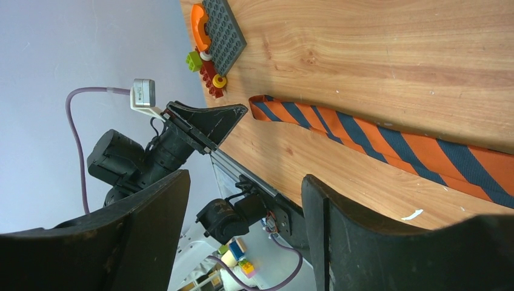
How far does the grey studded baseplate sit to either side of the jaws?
Left by 4.5 cm

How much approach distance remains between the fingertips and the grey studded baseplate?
35.3 cm

